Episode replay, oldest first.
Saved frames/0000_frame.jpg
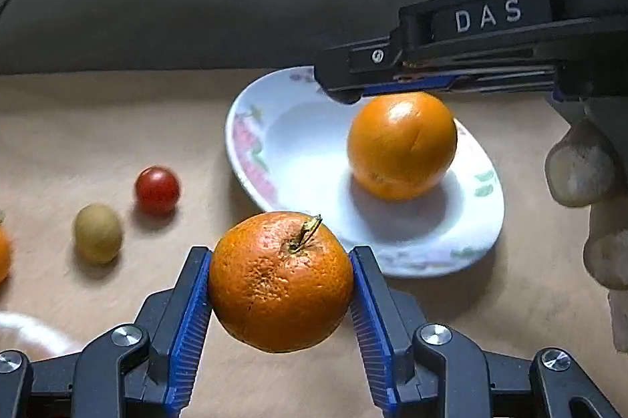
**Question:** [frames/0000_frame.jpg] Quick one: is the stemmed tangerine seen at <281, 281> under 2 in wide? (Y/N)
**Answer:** Y

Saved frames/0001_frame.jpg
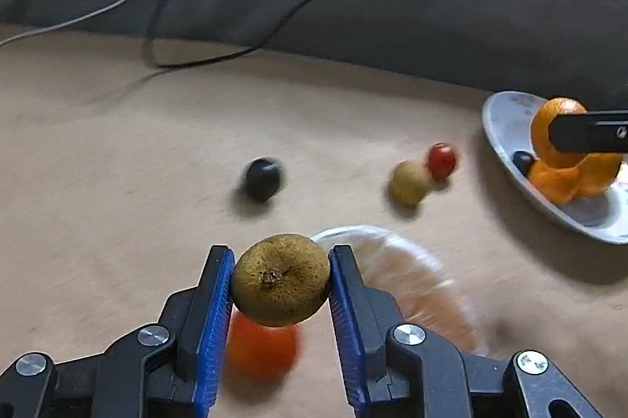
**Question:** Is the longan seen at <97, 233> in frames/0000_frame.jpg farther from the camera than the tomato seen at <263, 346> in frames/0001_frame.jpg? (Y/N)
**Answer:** Y

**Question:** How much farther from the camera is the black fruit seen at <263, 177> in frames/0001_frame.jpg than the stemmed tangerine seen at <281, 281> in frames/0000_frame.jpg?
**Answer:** 4.8 in

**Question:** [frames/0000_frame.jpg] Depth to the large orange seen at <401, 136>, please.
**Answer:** 8.3 in

